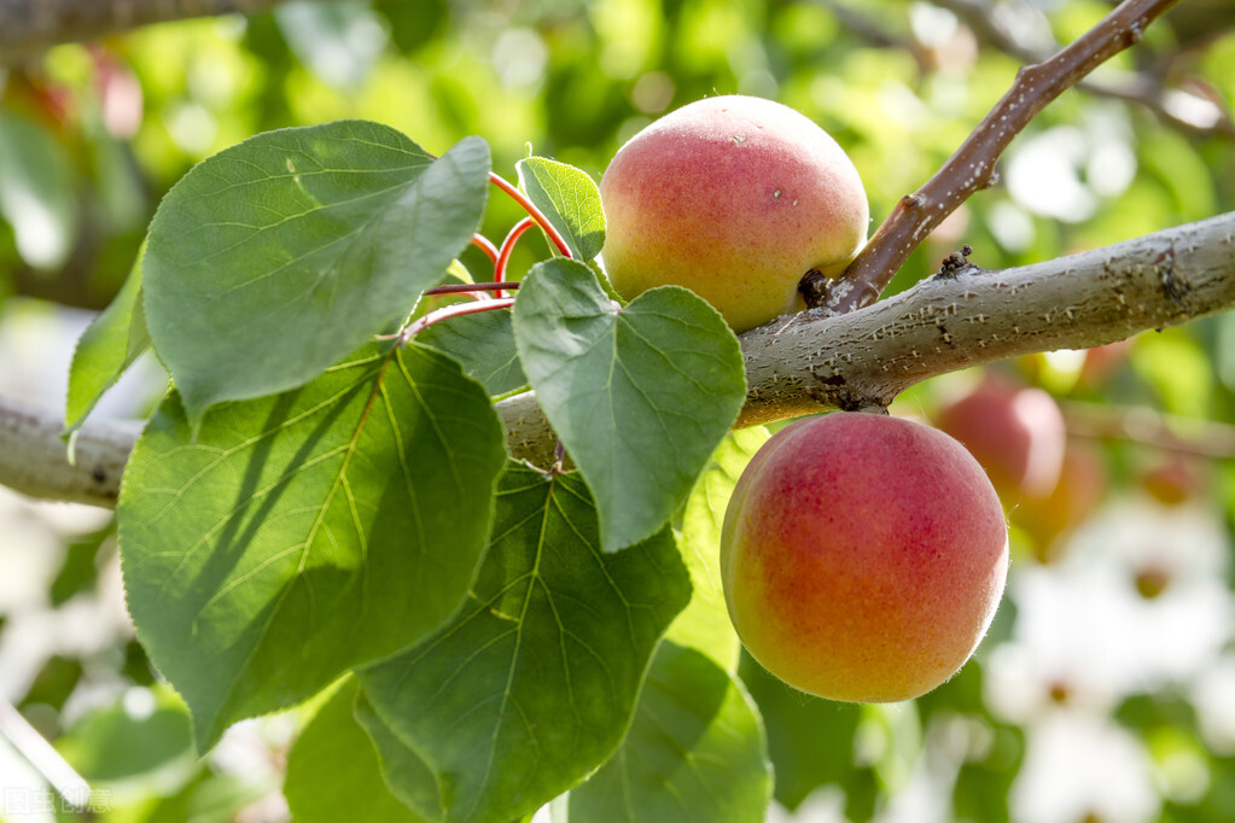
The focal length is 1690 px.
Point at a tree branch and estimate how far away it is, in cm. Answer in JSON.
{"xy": [813, 350], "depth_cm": 28.9}
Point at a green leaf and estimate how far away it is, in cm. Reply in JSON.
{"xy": [307, 531], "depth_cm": 26.7}
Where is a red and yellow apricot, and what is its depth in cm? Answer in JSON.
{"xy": [732, 206], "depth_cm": 29.9}
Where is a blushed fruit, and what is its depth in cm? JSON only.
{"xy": [863, 555], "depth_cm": 27.5}
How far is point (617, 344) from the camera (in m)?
0.261
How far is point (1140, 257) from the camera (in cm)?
25.1
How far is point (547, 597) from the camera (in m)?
0.281
